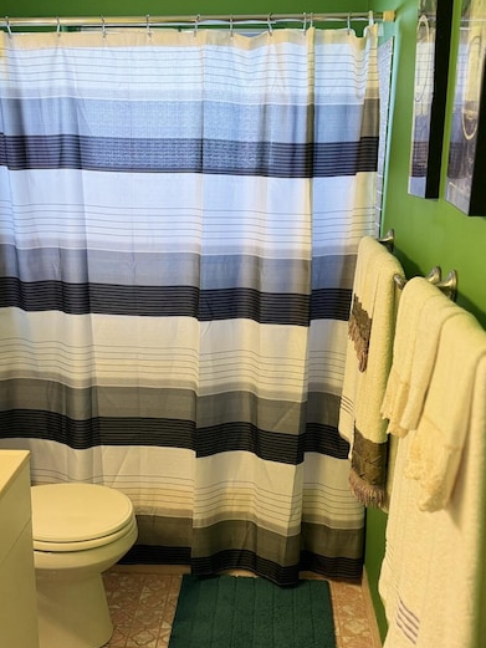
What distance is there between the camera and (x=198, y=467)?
2.79 metres

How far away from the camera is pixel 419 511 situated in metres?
1.30

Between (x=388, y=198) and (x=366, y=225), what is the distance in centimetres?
12

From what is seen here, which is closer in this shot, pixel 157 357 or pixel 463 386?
pixel 463 386

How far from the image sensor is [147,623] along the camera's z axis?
262 cm

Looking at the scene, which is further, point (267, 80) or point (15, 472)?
point (267, 80)

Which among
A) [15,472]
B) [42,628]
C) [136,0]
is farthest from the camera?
[136,0]

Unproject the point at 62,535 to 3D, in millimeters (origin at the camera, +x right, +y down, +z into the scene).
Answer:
(-553, 647, 2281)

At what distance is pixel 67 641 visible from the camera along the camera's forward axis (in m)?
2.43

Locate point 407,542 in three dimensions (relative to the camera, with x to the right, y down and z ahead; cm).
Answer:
(30, 40, 136)

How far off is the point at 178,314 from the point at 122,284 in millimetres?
227

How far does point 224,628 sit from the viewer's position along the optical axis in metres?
2.59

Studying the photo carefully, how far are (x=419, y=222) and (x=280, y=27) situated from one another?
1.27 metres

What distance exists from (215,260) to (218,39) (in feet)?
2.41

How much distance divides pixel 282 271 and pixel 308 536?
1058 mm

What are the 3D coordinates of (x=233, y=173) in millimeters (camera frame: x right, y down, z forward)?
(-35, -515, 2579)

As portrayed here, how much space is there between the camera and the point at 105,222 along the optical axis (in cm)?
264

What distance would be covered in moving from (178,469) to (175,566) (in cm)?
41

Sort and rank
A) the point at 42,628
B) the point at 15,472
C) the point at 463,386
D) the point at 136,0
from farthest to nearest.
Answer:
1. the point at 136,0
2. the point at 42,628
3. the point at 15,472
4. the point at 463,386

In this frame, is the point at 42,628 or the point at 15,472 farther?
the point at 42,628

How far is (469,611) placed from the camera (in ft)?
3.52

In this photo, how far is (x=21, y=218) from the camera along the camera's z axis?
263 cm

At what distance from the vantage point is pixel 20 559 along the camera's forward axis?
1.86 metres
